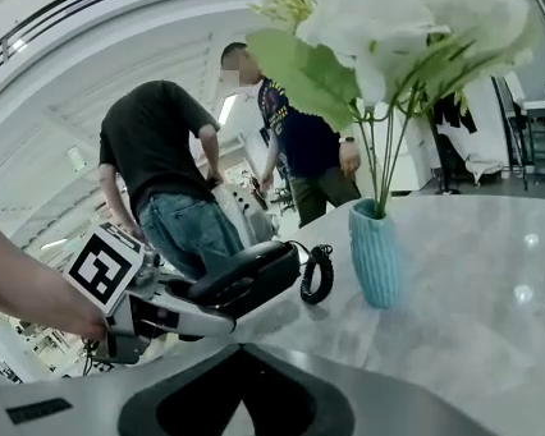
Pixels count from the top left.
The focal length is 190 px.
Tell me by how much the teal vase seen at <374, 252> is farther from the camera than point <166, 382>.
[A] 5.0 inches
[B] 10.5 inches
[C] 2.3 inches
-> [A]
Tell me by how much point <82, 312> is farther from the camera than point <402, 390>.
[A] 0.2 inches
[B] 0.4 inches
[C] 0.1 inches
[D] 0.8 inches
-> [D]
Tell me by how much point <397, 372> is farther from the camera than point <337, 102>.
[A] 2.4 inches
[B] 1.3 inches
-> [B]
